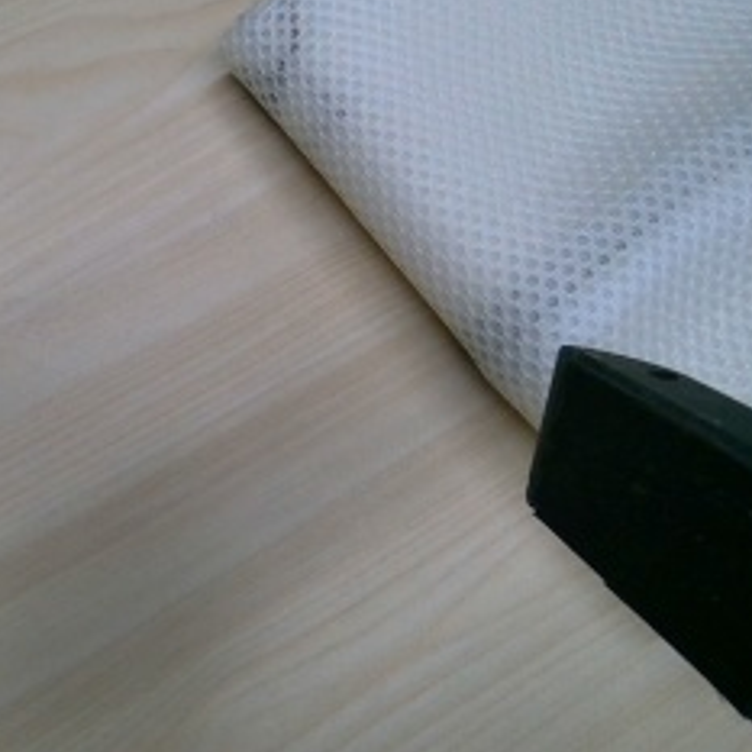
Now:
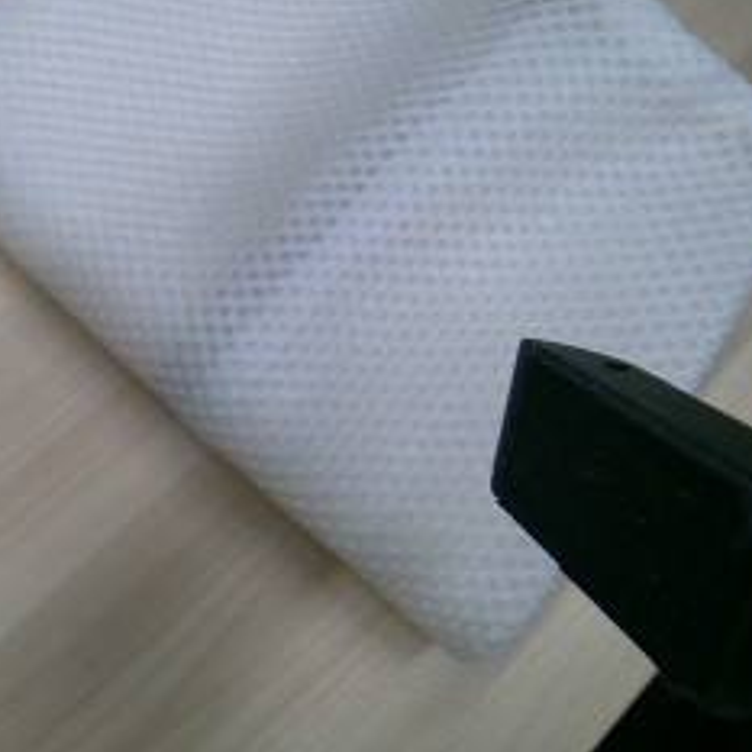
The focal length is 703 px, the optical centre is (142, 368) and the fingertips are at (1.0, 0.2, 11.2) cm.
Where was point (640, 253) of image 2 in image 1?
out of view
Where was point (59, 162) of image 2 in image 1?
[408, 99]
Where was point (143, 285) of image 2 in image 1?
[467, 231]
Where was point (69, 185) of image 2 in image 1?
[409, 124]
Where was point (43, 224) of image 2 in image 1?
[371, 155]
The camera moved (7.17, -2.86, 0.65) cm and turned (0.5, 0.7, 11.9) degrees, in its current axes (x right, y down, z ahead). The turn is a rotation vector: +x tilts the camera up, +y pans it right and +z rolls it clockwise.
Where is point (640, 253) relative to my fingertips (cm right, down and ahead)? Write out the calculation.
In image 1: out of view, so can't triangulate
Depth by eye ≈ 16.8 cm
Right of the camera = (x - centre x) * depth / focal length = (640 - 142) * 16.8 / 703 = 11.9 cm
Down from the camera = (y - centre y) * depth / focal length = (253 - 368) * 16.8 / 703 = -2.7 cm
Offset = (right, down, depth) - fingertips = (11.9, -2.7, 16.8) - (1.0, 0.2, 11.2) = (10.9, -2.9, 5.6) cm
Would closing now pinch that exact spot? no
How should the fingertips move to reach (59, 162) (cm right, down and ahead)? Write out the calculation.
In image 1: (408, 99)
Lens distortion: small
Without the rotation = (408, 99) rotated by (-0.5, -0.7, -11.9) degrees = (337, 59)
Shift in x = 337 - 59 = 278 px
Pixels from centre = 337 - 142 = 195 px
Depth = (focal length * move right - pixels from centre * move ahead) / shift = (703 * 7.17 - 195 * 0.65) / 278 = (5040.51 - 126.75) / 278 = 4913.76 / 278 = 17.7 cm
Right of the camera = (x - centre x) * depth / focal length = (59 - 142) * 17.7 / 703 = -2.1 cm
Down from the camera = (y - centre y) * depth / focal length = (162 - 368) * 17.7 / 703 = -5.2 cm
Offset = (right, down, depth) - fingertips = (-2.1, -5.2, 17.7) - (1.0, 0.2, 11.2) = (-3.1, -5.4, 6.5) cm
Would closing now pinch that exact spot? no
